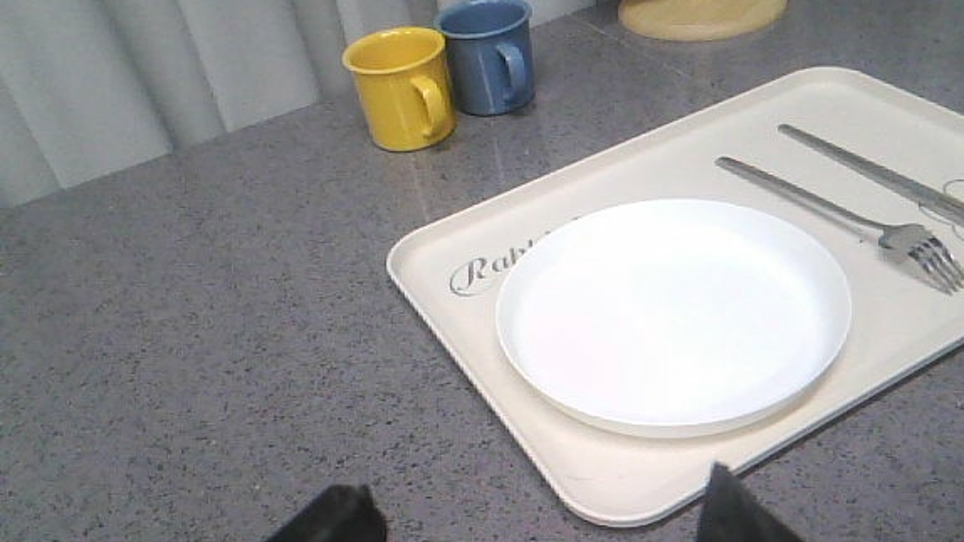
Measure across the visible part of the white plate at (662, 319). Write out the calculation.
Real size ≈ 18.1 cm
Edge pixels: (496, 318), (848, 318)
Apparent size = 848 − 496 = 352 px
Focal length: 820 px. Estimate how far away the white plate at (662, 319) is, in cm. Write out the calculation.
Distance from the camera = focal length × real size ÷ apparent size = 820 × 18.1 ÷ 352 = 42.2 cm
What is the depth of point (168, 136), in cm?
67.3
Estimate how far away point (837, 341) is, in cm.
40.4
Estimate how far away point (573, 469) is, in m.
0.38
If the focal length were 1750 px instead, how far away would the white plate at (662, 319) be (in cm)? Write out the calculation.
Distance from the camera = focal length × real size ÷ apparent size = 1750 × 18.1 ÷ 352 = 90.0 cm
